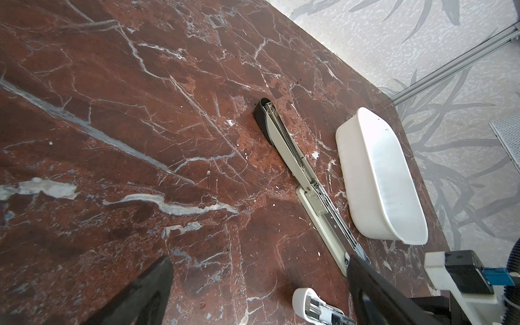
Sideways and up-down adjustment to point the claw at the small white stapler near (309, 306)?
Options: right 5.4 centimetres, down 12.5 centimetres | right 5.4 centimetres, up 12.5 centimetres | left 5.4 centimetres, up 12.5 centimetres | left 5.4 centimetres, down 12.5 centimetres
right 5.4 centimetres, down 12.5 centimetres
Estimate the distance from the fingertips to the long beige stapler near (292, 157).
Options: 18.8 centimetres | 11.3 centimetres | 6.8 centimetres
18.8 centimetres
Suppose you drive the end effector forward by 2.1 centimetres. Would you still come up short of the small white stapler near (309, 306)?
Options: Yes | No
Yes
